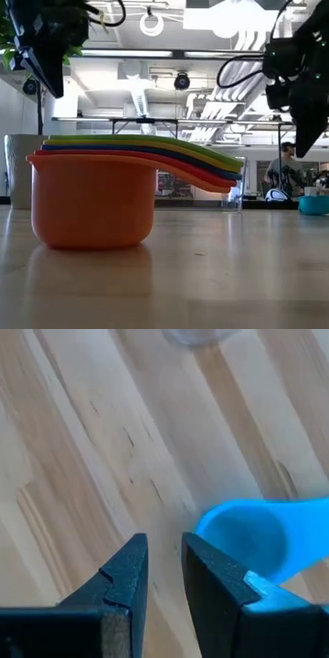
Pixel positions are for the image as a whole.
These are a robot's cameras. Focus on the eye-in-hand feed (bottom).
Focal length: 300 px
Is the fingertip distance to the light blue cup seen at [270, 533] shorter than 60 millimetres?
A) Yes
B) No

B)

